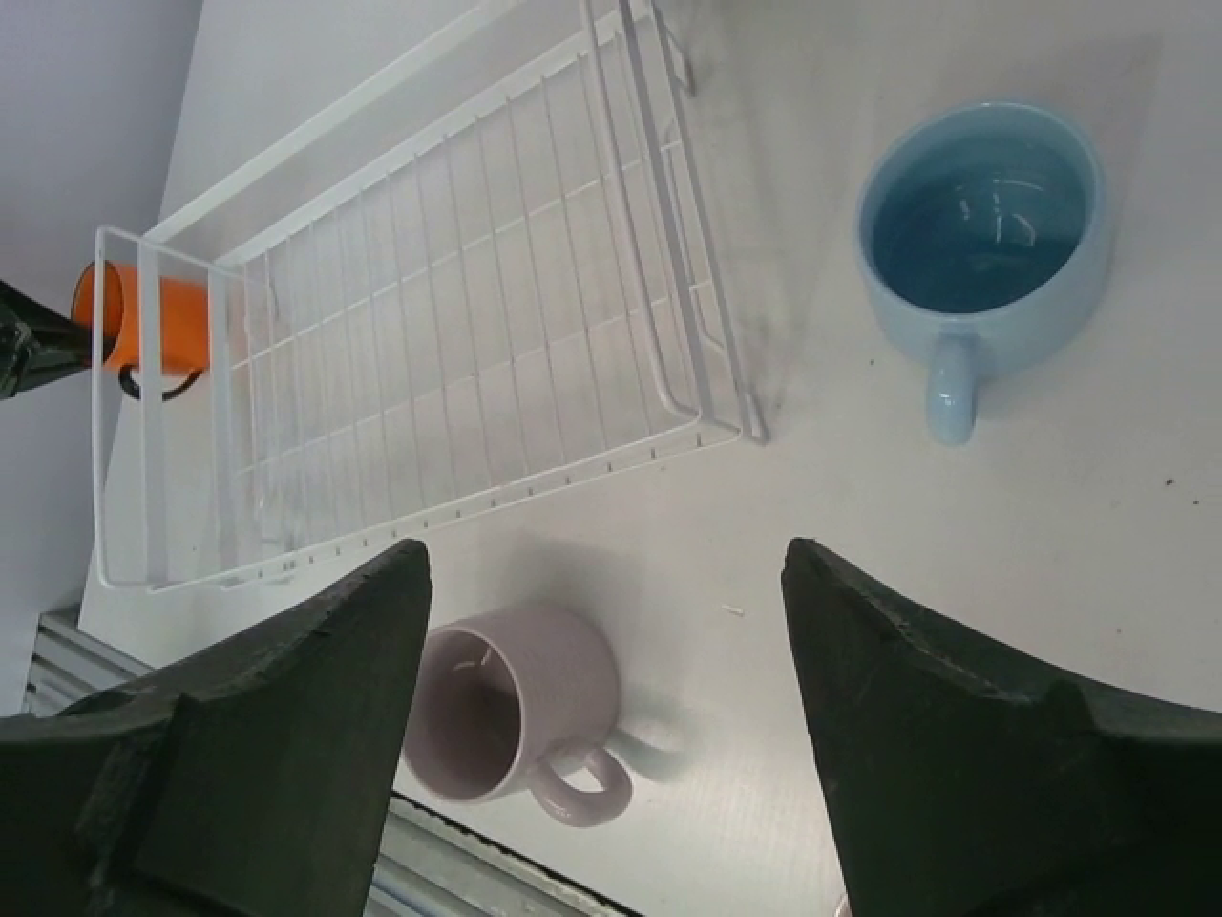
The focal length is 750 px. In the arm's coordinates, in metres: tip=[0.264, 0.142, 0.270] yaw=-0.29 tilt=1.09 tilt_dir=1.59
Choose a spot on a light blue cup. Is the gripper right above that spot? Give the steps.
Light blue cup: at (984, 230)
Where the gripper would land: (867, 541)
Offset right in the picture ≈ 0.061 m
Offset up in the picture ≈ 0.151 m
Picture right, in the arm's axes = (cos(yaw), sin(yaw)) = (cos(-0.29), sin(-0.29)) = (0.958, -0.286)
Picture up, in the arm's axes = (-sin(yaw), cos(yaw)) = (0.286, 0.958)
Move = offset right * picture right + offset up * picture up = 0.061 * (0.958, -0.286) + 0.151 * (0.286, 0.958) = (0.102, 0.127) m
Target = tip + move = (0.264, 0.142) + (0.102, 0.127) = (0.366, 0.269) m
Length of the move = sqrt(0.102^2 + 0.127^2) = 0.163 m
Lined up (within 0.02 m)? 0.163 >= 0.02, so no
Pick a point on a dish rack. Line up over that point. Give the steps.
Dish rack: at (440, 325)
Where the gripper would land: (867, 541)
Offset right in the picture ≈ -0.288 m
Offset up in the picture ≈ 0.152 m
Picture right, in the arm's axes = (cos(yaw), sin(yaw)) = (cos(-0.29), sin(-0.29)) = (0.958, -0.286)
Picture up, in the arm's axes = (-sin(yaw), cos(yaw)) = (0.286, 0.958)
Move = offset right * picture right + offset up * picture up = -0.288 * (0.958, -0.286) + 0.152 * (0.286, 0.958) = (-0.232, 0.228) m
Target = tip + move = (0.264, 0.142) + (-0.232, 0.228) = (0.032, 0.370) m
Length of the move = sqrt((-0.232)^2 + 0.228^2) = 0.325 m
Lined up before the move (within 0.02 m)? 0.325 >= 0.02, so no
